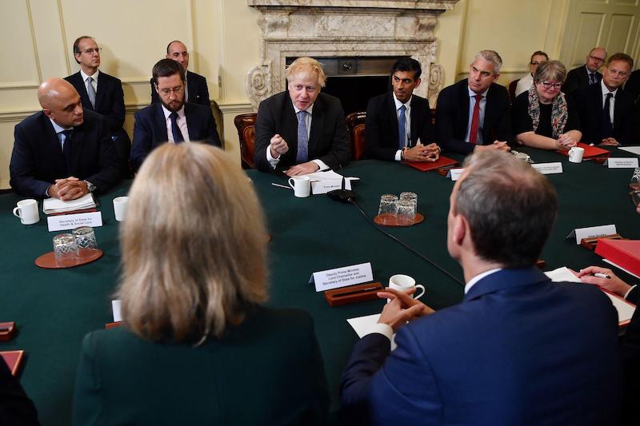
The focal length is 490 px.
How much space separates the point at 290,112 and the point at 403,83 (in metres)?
0.81

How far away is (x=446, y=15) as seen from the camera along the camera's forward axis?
5.34m

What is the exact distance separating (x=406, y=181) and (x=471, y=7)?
3.78 metres

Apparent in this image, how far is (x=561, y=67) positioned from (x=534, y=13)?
2.91 m

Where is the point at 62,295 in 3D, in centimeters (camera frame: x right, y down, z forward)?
(-77, 25, 147)

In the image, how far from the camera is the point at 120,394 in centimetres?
81

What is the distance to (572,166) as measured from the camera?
3.00m

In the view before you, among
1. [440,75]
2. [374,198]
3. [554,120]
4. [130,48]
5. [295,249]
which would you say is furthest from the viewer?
[440,75]

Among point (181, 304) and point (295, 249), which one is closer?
point (181, 304)

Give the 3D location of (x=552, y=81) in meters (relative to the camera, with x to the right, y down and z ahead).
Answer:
(1.62, -0.92, 3.44)

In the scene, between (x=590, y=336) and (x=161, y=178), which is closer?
(x=161, y=178)

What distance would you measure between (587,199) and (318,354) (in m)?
2.02

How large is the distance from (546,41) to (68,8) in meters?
5.22

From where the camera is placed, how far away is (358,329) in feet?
4.33

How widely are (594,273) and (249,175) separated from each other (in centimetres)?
169

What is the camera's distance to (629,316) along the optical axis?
1.44m

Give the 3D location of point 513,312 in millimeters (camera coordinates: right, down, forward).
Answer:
(367, 190, 936)

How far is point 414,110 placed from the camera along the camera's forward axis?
135 inches

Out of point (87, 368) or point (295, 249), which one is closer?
point (87, 368)

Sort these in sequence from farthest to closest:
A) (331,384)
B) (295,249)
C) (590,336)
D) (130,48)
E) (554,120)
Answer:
(130,48) > (554,120) > (295,249) > (331,384) > (590,336)

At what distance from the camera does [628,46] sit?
641cm

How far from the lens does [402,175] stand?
2734mm

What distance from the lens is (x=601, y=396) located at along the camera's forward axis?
960 millimetres
